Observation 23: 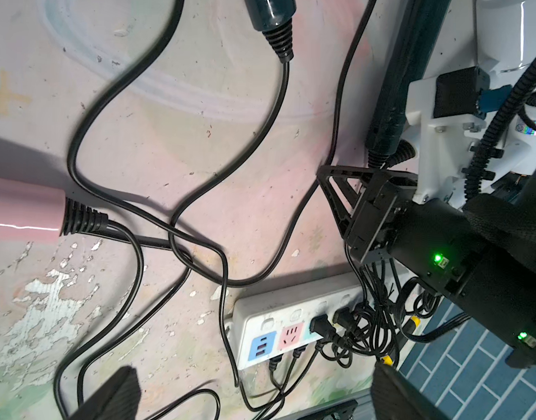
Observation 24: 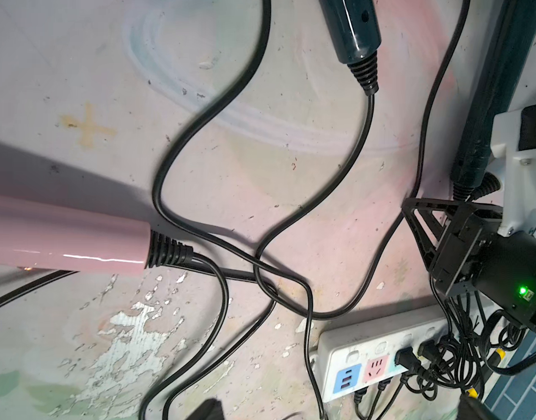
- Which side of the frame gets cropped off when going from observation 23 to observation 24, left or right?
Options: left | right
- right
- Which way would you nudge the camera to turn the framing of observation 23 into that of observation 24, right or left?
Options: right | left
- left
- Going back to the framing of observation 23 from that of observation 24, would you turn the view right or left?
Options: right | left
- right
